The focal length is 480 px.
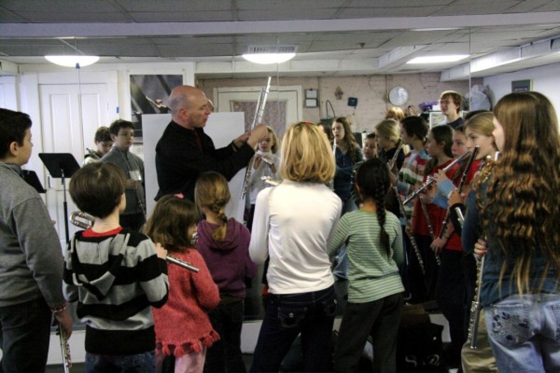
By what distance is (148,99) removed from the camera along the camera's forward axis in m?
3.38

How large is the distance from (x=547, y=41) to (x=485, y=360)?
305 centimetres

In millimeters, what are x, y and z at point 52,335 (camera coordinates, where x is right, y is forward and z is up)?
(-1536, 3217, -1008)

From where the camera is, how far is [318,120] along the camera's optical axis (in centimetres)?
352

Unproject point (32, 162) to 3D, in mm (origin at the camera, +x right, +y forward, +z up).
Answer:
(-1781, 3420, 170)

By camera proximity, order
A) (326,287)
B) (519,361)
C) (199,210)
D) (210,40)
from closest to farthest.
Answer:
(519,361), (326,287), (199,210), (210,40)

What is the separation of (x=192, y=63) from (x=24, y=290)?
2107 millimetres

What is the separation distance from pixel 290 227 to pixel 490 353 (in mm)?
954

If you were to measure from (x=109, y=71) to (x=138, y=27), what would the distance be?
1.32 feet

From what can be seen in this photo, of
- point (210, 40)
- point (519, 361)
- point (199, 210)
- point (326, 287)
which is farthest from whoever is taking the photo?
point (210, 40)

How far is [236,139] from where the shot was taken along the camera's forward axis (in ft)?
8.68

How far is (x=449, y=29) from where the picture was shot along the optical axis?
364cm

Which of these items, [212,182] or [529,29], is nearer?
[212,182]

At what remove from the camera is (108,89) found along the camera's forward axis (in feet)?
11.3

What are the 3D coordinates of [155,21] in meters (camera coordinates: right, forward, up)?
(-0.92, 3.52, 1.22)

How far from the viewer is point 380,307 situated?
2.33 metres

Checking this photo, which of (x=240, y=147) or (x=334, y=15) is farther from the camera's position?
(x=334, y=15)

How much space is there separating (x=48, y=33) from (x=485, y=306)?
343 cm

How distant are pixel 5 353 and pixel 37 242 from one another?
1.61ft

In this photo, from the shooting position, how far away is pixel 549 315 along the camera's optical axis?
142cm

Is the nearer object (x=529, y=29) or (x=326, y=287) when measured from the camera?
(x=326, y=287)

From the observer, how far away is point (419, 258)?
137 inches

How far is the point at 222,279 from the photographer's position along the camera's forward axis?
2361 mm
